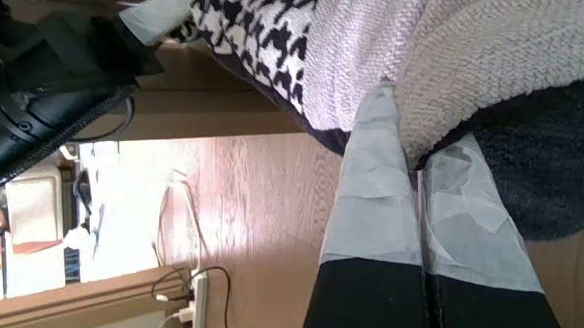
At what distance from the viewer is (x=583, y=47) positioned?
93 millimetres

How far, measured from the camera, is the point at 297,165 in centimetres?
96.2

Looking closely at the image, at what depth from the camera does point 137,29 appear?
351mm

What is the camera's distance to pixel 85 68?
33.7 cm

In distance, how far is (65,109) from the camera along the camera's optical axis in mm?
362

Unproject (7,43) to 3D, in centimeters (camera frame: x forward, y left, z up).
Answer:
(34.7, 19.1, 8.3)

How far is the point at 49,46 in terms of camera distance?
0.338 metres

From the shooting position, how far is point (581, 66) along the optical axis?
0.308 ft

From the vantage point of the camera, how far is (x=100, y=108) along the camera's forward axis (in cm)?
36.3

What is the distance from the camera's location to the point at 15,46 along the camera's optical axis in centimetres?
34.5
